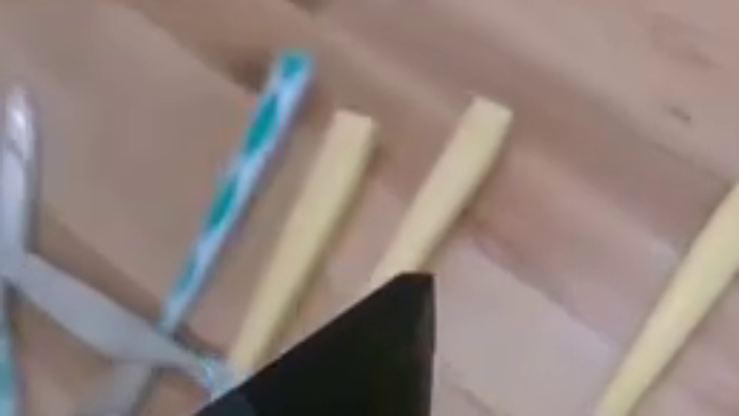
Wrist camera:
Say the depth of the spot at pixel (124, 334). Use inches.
14.6 inches
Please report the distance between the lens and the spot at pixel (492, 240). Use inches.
13.9 inches
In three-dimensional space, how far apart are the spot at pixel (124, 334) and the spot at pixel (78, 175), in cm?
7.5 centimetres
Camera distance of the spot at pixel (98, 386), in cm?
36.6 centimetres
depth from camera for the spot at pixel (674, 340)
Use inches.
12.5 inches
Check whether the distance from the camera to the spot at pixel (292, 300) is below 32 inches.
Yes
